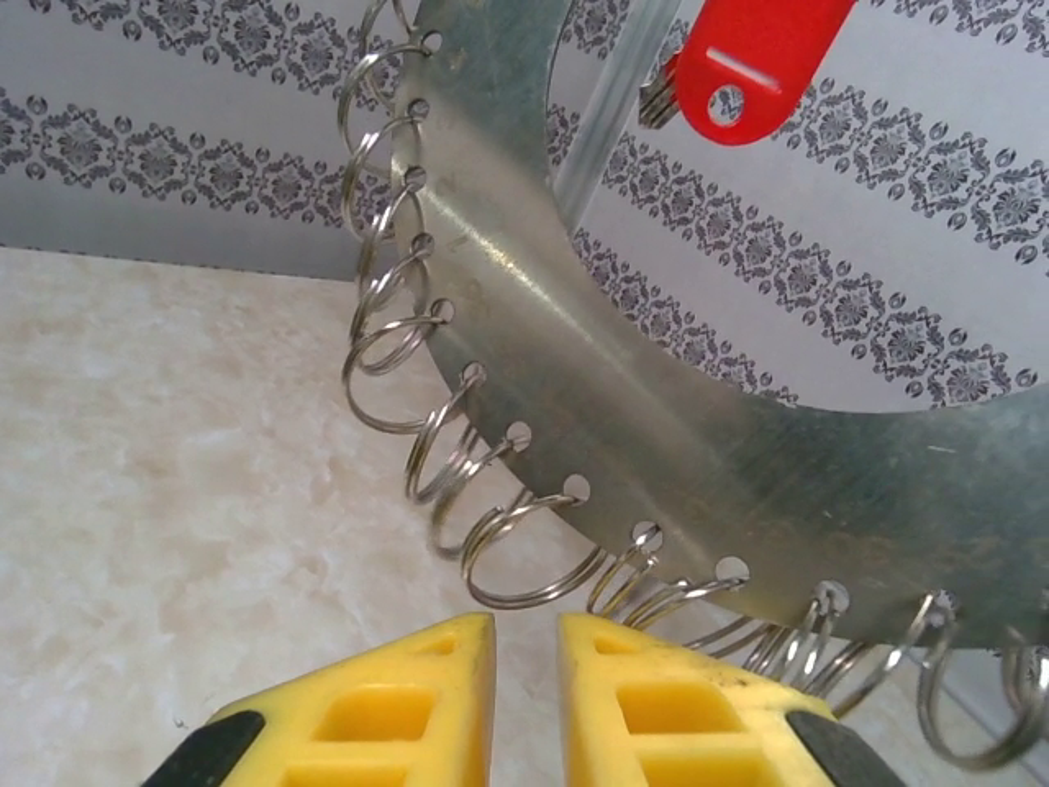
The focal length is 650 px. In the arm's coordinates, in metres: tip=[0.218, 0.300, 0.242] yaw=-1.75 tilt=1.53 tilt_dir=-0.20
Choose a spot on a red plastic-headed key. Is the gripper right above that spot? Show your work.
Red plastic-headed key: at (754, 68)
Where the gripper would land: (529, 644)
Gap right in the image ≈ 0.007 m
Gap up in the image ≈ 0.053 m
Image right, in the arm's axes = (cos(yaw), sin(yaw)) = (cos(-1.75), sin(-1.75)) = (-0.178, -0.984)
Image up, in the arm's axes = (-sin(yaw), cos(yaw)) = (0.984, -0.178)
Move = gap right * image right + gap up * image up = 0.007 * (-0.178, -0.984) + 0.053 * (0.984, -0.178) = (0.051, -0.016) m
Target = tip + move = (0.218, 0.300) + (0.051, -0.016) = (0.269, 0.284) m
Distance to move = sqrt(0.051^2 + (-0.016)^2) = 0.053 m
Lined up (within 0.02 m)? 0.053 >= 0.02, so no
